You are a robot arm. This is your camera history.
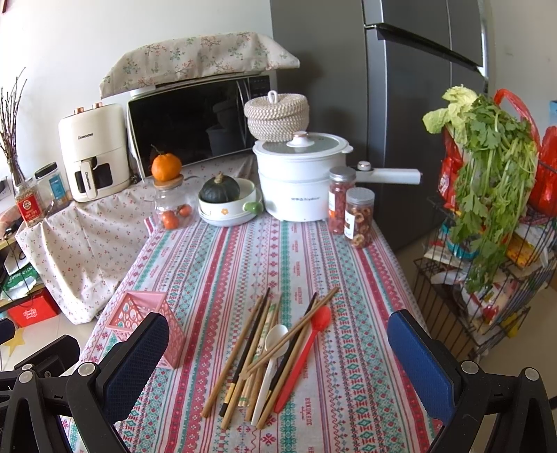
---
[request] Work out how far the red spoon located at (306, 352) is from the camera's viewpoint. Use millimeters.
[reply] The depth is 346 millimeters.
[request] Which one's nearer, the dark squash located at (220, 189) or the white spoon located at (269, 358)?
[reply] That would be the white spoon.
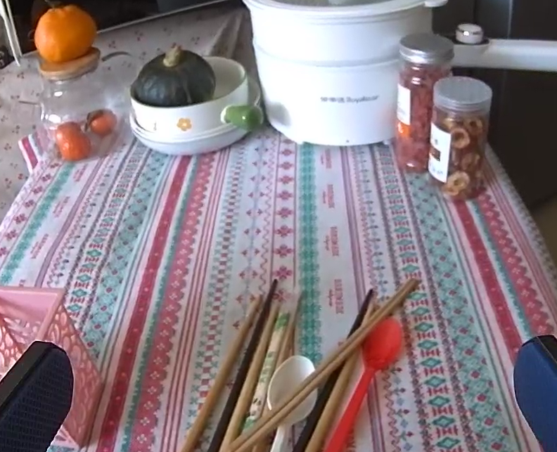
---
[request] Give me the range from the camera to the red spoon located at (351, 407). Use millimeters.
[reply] The camera is 356 millimeters from the red spoon located at (351, 407).
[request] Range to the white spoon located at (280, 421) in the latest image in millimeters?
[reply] 344 millimeters from the camera.
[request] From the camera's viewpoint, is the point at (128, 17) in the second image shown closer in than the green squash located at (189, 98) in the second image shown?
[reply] No.
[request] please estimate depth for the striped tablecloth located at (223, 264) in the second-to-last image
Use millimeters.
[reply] I'd say 541 millimeters.
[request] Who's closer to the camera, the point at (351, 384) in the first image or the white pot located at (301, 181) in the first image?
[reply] Looks like the point at (351, 384) in the first image.
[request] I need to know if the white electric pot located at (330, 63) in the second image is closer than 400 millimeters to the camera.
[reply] No.
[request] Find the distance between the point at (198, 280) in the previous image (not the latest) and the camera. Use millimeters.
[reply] It's about 502 millimeters away.
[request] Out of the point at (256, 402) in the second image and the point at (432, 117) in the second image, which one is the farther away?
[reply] The point at (432, 117) in the second image is further away.
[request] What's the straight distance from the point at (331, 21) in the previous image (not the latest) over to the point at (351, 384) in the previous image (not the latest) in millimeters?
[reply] I get 962 millimeters.
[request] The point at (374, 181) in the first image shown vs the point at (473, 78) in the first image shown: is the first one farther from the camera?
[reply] No.
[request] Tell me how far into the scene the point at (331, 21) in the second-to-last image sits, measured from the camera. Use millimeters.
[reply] I'd say 618 millimeters.
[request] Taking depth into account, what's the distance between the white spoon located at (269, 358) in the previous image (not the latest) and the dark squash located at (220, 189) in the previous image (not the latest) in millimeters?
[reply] ~438 millimeters
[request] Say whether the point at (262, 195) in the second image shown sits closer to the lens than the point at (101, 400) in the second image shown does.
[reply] No.
